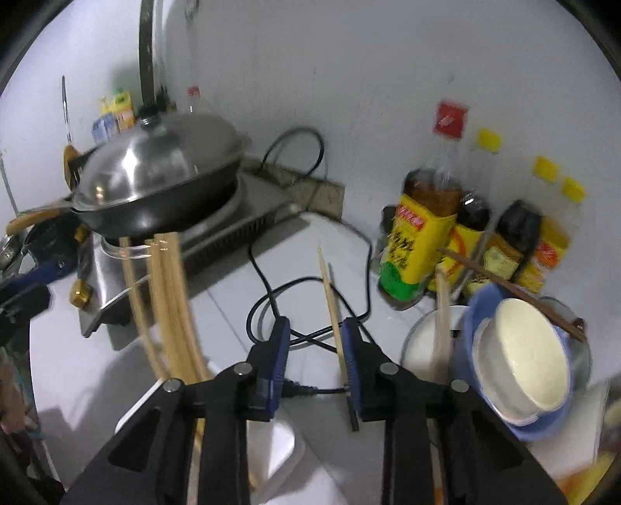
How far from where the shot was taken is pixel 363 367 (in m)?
0.082

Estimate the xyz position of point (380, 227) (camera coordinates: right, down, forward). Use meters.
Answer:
(0.095, -0.047, 0.324)

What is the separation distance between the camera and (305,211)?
497mm

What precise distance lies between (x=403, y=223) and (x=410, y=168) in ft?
0.448

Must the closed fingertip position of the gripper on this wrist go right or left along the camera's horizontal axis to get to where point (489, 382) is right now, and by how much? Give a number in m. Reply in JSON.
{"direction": "right", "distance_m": 0.138}

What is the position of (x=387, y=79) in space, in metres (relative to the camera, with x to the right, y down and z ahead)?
(0.108, -0.263, 0.261)

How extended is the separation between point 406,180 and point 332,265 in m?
0.190

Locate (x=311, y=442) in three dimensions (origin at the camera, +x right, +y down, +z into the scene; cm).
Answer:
(-0.3, 18.2, 18.8)

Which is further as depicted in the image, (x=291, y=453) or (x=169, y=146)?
(x=169, y=146)

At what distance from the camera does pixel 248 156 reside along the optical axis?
55.3 cm

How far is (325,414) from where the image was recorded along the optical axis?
211 mm

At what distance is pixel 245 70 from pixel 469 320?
0.614 m

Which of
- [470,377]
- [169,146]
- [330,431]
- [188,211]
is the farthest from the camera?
[188,211]

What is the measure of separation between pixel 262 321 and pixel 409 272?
19.3 cm

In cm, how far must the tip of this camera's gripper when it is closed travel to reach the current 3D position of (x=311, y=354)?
15.5

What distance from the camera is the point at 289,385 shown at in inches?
8.78

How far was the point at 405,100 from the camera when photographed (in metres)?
0.266

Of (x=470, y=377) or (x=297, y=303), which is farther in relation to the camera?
(x=297, y=303)

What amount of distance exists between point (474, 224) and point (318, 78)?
0.342 metres

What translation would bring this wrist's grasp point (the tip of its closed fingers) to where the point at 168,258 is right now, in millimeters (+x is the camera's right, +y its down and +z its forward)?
(-93, -38, 1)

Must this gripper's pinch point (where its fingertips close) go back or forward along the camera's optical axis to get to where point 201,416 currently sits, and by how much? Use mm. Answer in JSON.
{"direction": "back", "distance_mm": 66}

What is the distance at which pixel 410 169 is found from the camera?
0.324 metres

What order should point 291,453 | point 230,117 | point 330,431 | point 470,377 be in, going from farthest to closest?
point 230,117, point 330,431, point 291,453, point 470,377

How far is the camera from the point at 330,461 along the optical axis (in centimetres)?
17.2

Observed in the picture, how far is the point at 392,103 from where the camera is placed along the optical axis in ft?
0.923

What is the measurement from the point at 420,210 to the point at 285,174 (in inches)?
13.87
